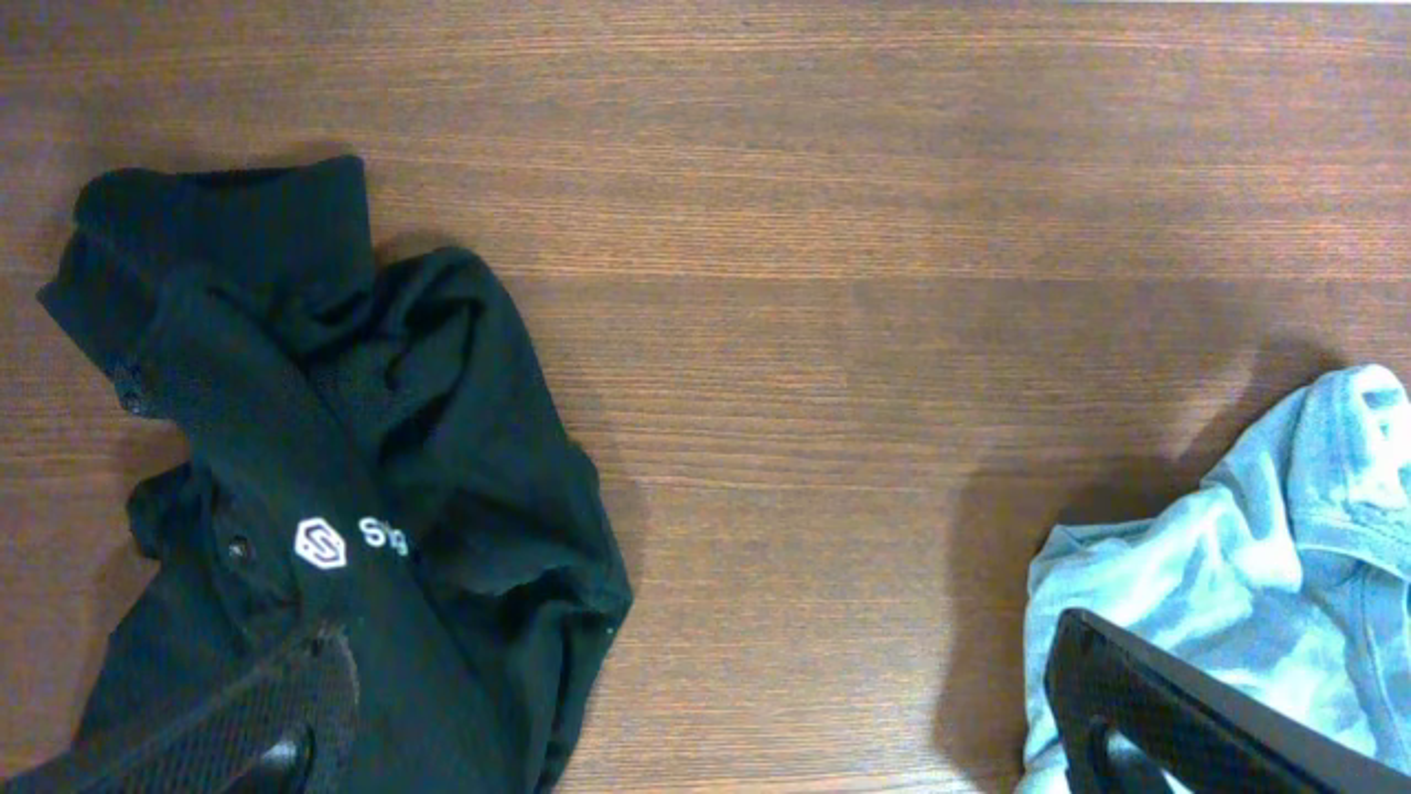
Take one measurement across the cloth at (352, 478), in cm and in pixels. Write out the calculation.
Actual size ≈ 20.1 cm
Edges: (131, 496), (586, 459)
Size in pixels = √((586 − 131)² + (496 − 459)²) = 457 px
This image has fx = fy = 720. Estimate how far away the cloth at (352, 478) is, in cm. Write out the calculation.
Depth = focal length × actual size / size in pixels = 720 × 20.1 / 457 = 31.7 cm
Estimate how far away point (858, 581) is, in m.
0.35
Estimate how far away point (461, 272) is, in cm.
33.4
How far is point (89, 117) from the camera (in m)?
0.36
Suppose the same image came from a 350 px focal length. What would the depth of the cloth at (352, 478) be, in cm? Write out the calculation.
Depth = focal length × actual size / size in pixels = 350 × 20.1 / 457 = 15.4 cm
